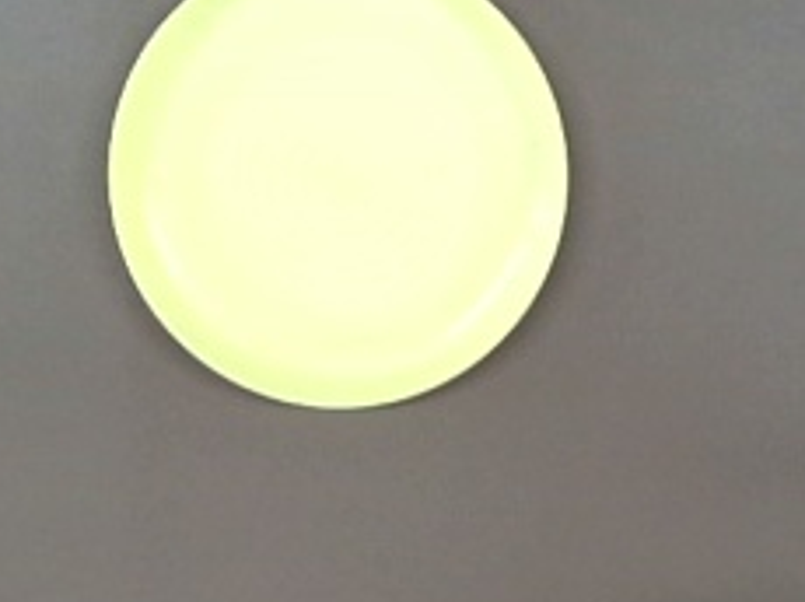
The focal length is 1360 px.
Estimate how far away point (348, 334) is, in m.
0.574
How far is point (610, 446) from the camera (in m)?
0.588
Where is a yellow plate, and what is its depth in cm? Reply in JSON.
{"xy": [341, 166], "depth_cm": 55.9}
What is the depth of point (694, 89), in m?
0.555
